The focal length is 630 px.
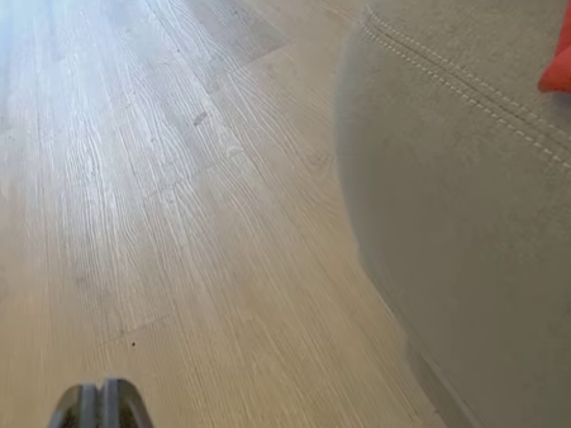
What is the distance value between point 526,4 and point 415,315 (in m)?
0.206

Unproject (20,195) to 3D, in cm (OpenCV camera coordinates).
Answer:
(-52.3, -4.6, 120.3)

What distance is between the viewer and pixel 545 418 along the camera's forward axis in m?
0.324

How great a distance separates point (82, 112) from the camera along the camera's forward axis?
1.414 m

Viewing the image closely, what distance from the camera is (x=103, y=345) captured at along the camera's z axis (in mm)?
793

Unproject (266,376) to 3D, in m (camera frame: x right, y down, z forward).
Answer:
(-0.018, 0.175, 0.684)

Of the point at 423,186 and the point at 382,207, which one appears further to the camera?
the point at 382,207

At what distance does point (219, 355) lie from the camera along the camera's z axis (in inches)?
28.61

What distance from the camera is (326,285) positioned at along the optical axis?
769 mm

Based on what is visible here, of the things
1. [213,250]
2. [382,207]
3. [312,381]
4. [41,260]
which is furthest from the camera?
[41,260]

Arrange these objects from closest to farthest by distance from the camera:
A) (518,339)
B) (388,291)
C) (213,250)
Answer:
(518,339)
(388,291)
(213,250)

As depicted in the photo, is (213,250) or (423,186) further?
(213,250)

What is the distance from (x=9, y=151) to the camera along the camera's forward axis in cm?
138.6

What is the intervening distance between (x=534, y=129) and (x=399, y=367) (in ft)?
1.286

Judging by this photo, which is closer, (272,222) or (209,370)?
(209,370)

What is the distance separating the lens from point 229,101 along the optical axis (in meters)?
1.205

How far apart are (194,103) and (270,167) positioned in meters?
0.333

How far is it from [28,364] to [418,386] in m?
0.501

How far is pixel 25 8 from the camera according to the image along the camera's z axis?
239.2 cm

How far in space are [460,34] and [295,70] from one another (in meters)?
0.849

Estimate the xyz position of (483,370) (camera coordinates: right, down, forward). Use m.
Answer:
(0.106, 0.088, 0.382)

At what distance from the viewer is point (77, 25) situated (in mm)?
1945

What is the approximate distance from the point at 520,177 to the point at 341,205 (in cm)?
57.1
